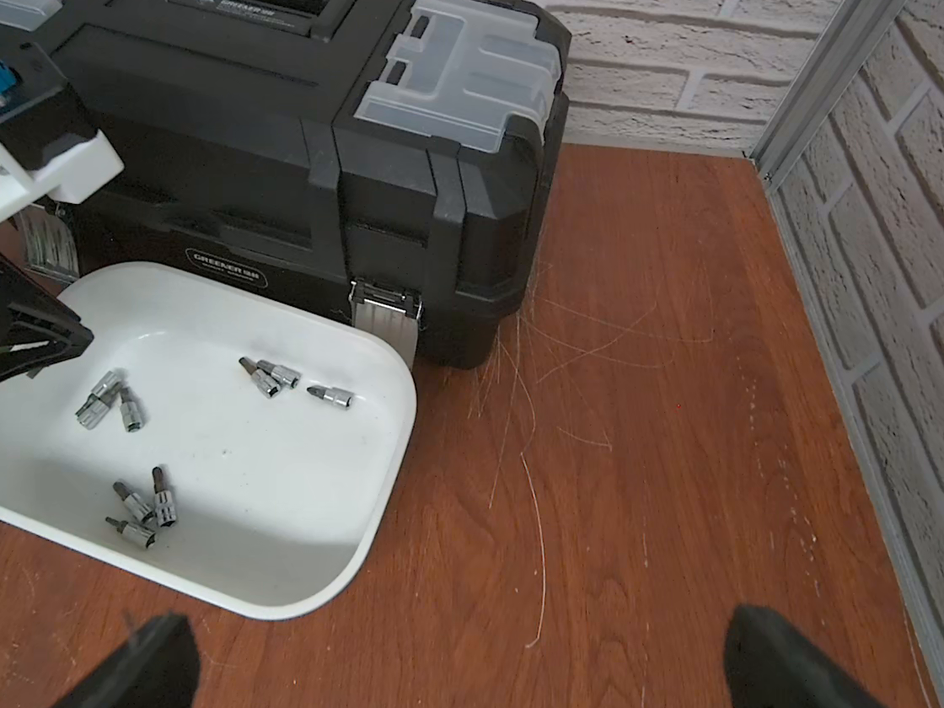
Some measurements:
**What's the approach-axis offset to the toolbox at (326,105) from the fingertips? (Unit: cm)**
26.2 centimeters forward.

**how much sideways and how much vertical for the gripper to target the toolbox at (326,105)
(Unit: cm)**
7.8 centimeters to the left and 4.9 centimeters up should do it.

